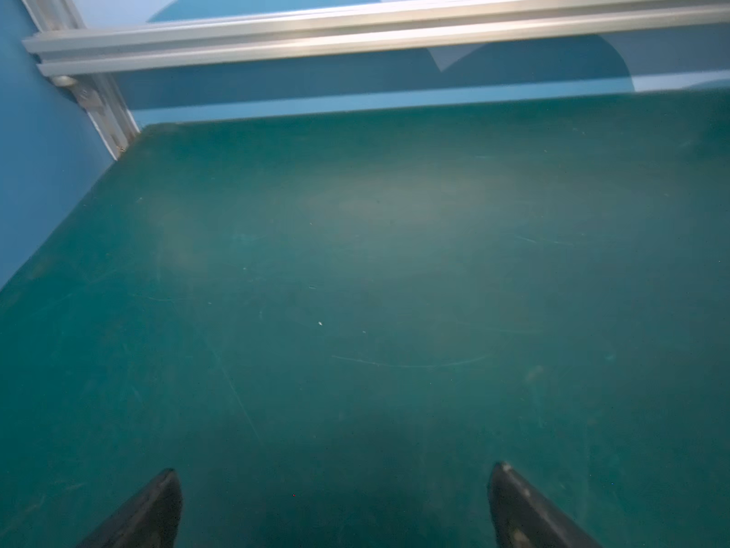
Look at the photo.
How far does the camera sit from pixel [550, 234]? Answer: 23.6 cm
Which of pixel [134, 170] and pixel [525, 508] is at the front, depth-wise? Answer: pixel [525, 508]
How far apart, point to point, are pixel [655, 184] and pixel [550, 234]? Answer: 11.4 cm
